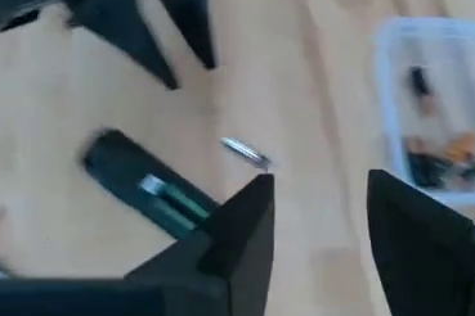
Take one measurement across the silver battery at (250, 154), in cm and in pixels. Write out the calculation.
Actual size: about 4.8 cm
Opposite edges: (224, 137), (270, 167)
Apparent size = sqrt((270 - 224)^2 + (167 - 137)^2) = 55 px
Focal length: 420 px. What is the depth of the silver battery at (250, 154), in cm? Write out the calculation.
Depth = focal length * actual size / apparent size = 420 * 4.8 / 55 = 36.7 cm
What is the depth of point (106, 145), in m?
0.337
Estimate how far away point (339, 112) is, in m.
0.400
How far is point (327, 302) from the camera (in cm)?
33.3
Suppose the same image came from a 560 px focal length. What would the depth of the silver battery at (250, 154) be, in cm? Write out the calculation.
Depth = focal length * actual size / apparent size = 560 * 4.8 / 55 = 48.9 cm
